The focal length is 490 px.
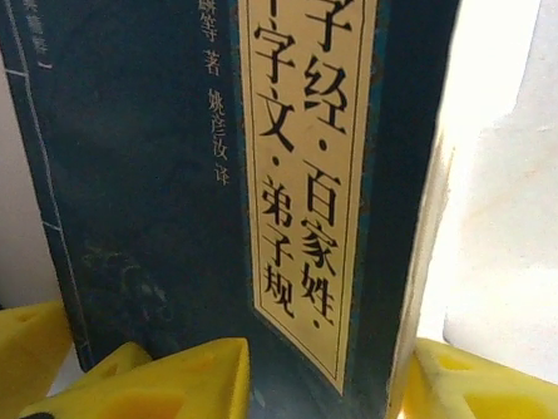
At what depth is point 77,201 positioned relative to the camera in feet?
0.479

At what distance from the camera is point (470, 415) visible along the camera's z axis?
0.064 meters

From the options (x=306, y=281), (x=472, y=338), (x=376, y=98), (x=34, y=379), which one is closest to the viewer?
(x=376, y=98)

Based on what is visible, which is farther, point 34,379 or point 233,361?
point 34,379

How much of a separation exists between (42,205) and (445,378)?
0.131m

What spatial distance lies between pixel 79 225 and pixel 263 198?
82 millimetres

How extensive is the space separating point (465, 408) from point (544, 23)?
2.45 inches

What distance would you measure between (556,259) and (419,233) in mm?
43

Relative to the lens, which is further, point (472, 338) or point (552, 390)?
point (472, 338)

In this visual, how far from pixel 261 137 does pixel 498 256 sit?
56mm

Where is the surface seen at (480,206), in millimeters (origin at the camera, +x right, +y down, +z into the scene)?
(41, -1, 98)

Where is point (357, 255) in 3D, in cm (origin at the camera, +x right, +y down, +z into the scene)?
(1.3, 0.7, 8.1)

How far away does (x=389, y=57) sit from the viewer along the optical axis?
62mm

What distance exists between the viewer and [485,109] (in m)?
0.088

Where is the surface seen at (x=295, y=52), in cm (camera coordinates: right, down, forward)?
(0.2, -2.4, 7.3)

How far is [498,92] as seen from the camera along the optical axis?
0.084 m

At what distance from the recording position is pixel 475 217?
100mm

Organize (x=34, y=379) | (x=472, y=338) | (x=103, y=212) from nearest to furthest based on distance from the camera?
(x=472, y=338), (x=103, y=212), (x=34, y=379)

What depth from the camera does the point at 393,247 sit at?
0.245 ft

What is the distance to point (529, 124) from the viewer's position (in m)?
0.086

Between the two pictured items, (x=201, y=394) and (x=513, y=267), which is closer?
(x=201, y=394)

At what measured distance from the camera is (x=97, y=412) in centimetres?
6.9
